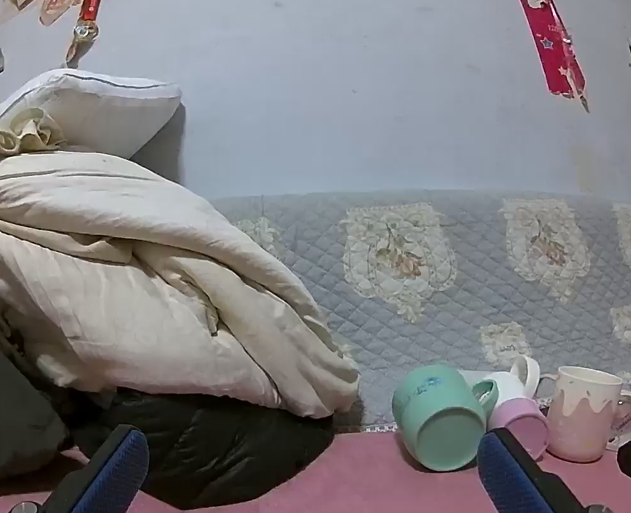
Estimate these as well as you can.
Q: Can you tell if the point at (194, 9) is more than 200 cm away from the camera?
A: No.
Q: 200 cm — is the point at (508, 121) closer than that to the camera?
A: Yes.
Q: How far from the point at (194, 9) is the point at (127, 295)?
A: Approximately 81.7 cm.
Q: Which is more close to camera, the point at (527, 204) or the point at (352, 435)?
A: The point at (352, 435) sits closer.
